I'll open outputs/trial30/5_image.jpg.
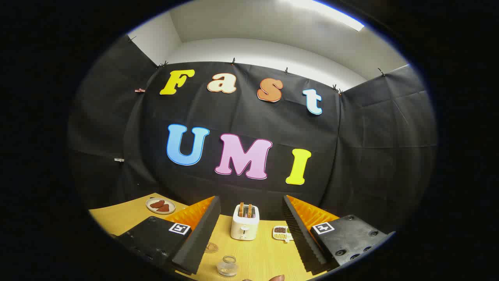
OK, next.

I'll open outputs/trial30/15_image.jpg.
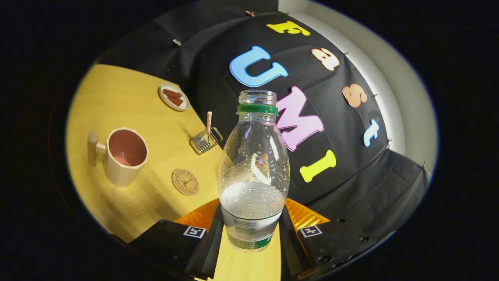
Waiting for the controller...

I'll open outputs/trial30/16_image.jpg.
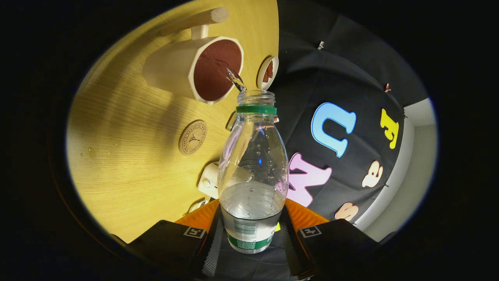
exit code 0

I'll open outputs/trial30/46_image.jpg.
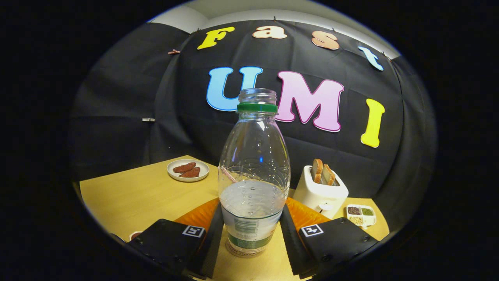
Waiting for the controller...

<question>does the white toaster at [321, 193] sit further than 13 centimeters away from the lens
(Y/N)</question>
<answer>Y</answer>
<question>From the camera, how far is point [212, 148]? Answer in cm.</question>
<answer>around 70 centimeters</answer>
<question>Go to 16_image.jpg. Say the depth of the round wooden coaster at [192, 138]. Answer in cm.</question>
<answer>around 28 centimeters</answer>
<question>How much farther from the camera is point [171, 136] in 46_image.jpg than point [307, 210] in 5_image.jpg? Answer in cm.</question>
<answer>69 centimeters</answer>
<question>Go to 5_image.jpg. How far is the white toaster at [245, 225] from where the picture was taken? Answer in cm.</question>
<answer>around 43 centimeters</answer>
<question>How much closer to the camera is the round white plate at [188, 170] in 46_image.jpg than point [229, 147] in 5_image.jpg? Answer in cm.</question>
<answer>29 centimeters</answer>
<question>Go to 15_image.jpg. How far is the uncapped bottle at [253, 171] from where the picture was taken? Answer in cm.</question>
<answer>around 9 centimeters</answer>
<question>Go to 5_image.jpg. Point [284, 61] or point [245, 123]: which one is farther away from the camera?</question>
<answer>point [284, 61]</answer>
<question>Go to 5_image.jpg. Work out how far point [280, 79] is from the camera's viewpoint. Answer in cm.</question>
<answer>around 90 centimeters</answer>
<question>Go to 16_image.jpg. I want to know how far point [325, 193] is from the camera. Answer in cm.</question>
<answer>around 65 centimeters</answer>
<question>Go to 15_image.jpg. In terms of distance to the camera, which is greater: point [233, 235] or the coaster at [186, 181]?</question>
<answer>the coaster at [186, 181]</answer>
